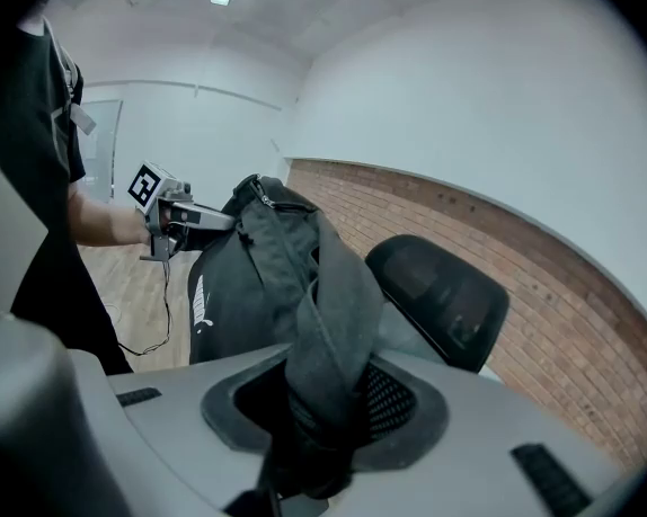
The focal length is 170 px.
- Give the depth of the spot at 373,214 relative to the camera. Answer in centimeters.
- Close to 118.9 centimeters.
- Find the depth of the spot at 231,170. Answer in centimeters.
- Its depth is about 213.9 centimeters.
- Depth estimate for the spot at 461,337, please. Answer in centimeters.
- That's 23.2 centimeters.
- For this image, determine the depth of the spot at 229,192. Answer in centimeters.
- Close to 226.7 centimeters.
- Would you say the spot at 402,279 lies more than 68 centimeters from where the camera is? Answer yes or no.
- no
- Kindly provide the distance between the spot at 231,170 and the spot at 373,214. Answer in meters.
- 2.143 meters or so.
